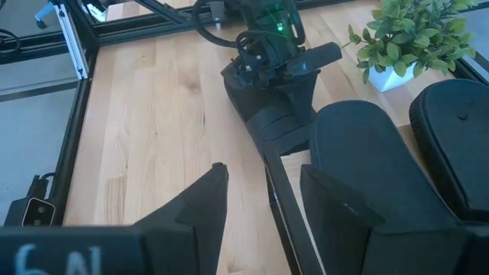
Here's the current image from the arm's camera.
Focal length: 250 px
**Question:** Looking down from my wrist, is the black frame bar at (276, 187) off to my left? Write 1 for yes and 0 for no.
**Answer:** 0

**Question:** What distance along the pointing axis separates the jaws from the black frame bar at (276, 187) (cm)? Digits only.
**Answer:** 7.1

